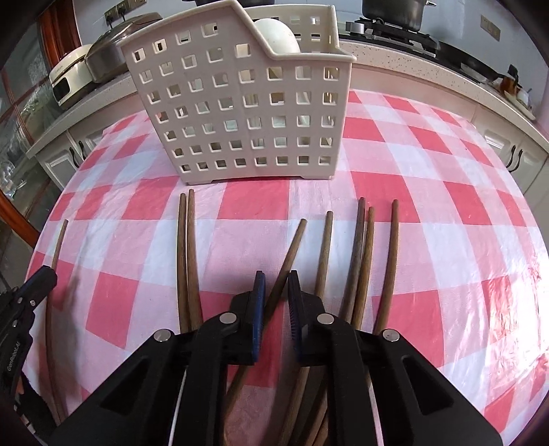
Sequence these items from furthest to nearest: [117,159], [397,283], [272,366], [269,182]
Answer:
[117,159], [269,182], [397,283], [272,366]

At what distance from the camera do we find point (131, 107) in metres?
0.341

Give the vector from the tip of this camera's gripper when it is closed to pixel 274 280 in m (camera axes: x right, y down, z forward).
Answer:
(-0.002, -0.002, 0.003)

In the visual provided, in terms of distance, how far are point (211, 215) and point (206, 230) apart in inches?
0.54

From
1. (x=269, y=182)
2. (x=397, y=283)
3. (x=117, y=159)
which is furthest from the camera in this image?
(x=117, y=159)

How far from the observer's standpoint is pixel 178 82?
0.103 m

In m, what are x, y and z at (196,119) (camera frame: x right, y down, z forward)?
(-0.057, -0.076, 0.130)

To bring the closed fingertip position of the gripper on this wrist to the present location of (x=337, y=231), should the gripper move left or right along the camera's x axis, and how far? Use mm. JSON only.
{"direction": "right", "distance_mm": 44}

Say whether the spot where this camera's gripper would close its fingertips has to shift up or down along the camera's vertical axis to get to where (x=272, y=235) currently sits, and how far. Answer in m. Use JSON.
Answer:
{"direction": "up", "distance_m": 0.030}

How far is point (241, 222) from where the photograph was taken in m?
0.160

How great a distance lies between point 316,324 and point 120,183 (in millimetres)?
267

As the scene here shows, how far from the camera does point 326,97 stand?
0.384ft

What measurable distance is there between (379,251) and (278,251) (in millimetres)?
72

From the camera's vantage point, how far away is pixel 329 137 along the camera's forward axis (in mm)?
140

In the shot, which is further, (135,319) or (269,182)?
(269,182)

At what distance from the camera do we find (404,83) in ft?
0.903

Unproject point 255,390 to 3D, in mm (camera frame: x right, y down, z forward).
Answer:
(-12, 94, 94)

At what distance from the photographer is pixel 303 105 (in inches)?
4.71

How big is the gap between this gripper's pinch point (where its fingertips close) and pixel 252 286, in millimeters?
16

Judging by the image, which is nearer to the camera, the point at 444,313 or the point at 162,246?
the point at 444,313

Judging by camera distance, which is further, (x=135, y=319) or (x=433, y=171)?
(x=433, y=171)

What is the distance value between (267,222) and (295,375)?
0.108 meters

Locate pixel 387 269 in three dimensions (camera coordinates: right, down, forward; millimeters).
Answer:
(76, 29, 129)

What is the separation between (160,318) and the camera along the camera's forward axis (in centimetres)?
12.1

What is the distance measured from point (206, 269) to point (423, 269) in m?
0.157

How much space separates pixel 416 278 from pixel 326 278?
0.067 m

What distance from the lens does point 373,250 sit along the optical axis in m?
0.138
